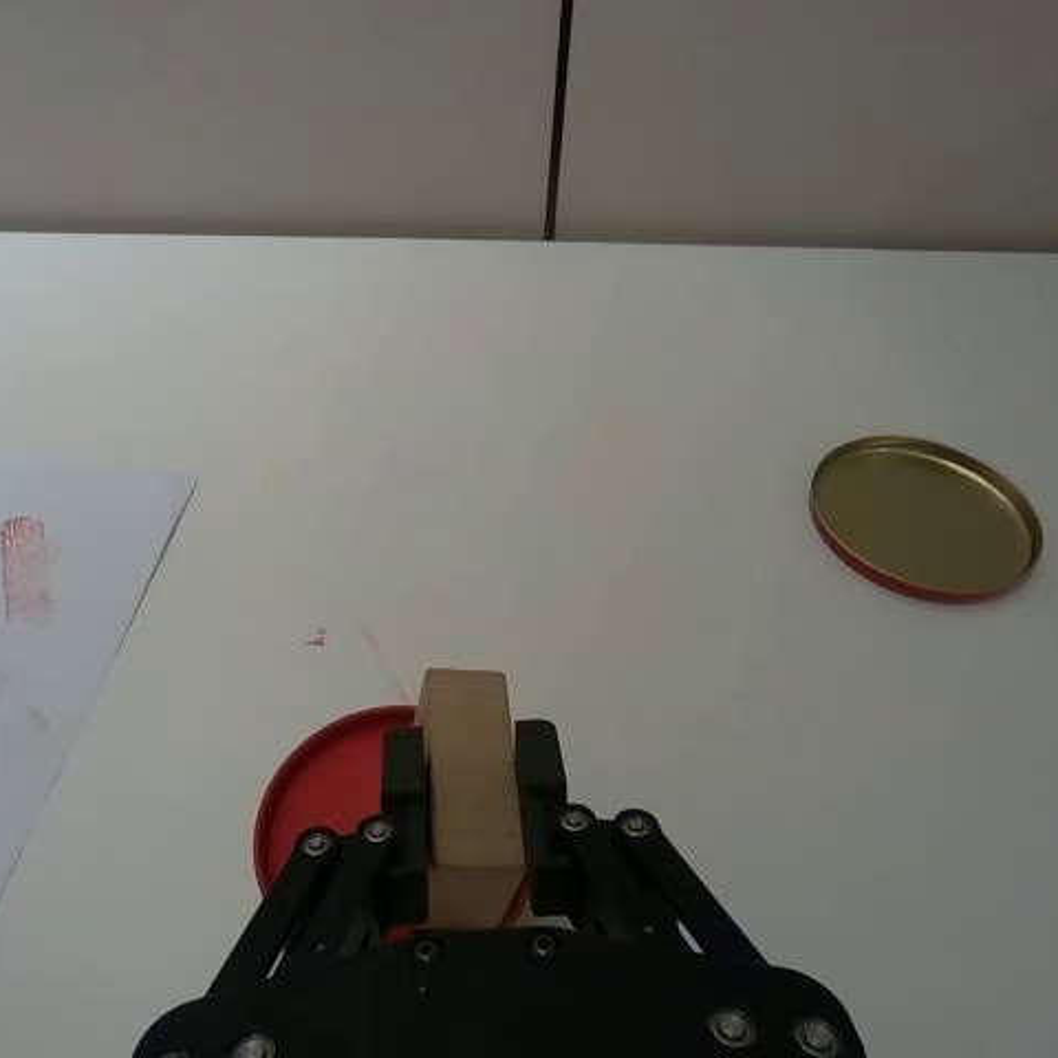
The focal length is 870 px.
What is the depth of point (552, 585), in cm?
25.7
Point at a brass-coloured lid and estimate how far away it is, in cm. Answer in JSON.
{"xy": [926, 514], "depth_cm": 27.1}
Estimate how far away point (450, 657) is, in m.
0.240
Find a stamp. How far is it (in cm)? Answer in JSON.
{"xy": [463, 724], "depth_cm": 17.1}
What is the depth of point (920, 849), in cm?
20.1
